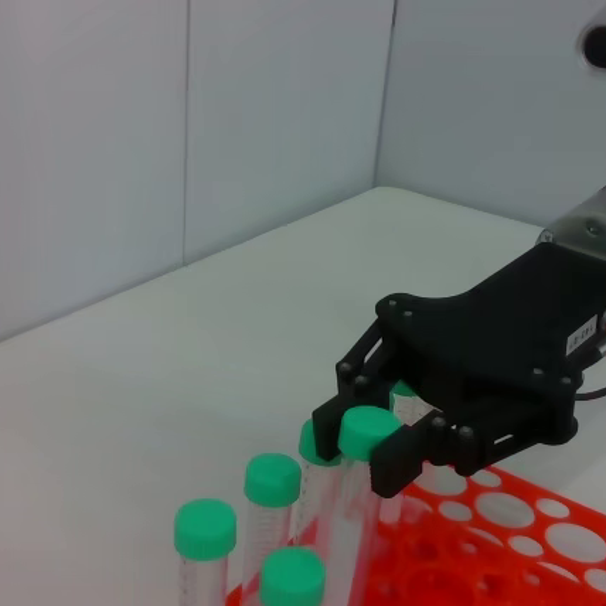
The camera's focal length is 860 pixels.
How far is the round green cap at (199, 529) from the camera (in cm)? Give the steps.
Physical span ≈ 2.0 cm
Endpoints: (174, 529), (235, 529)
Apparent span = 235 - 174 = 61 px
Distance = focal length × physical span / apparent span = 860 × 2.0 / 61 = 28.2 cm
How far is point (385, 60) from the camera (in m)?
0.991
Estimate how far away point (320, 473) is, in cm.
34.3
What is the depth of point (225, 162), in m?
0.777
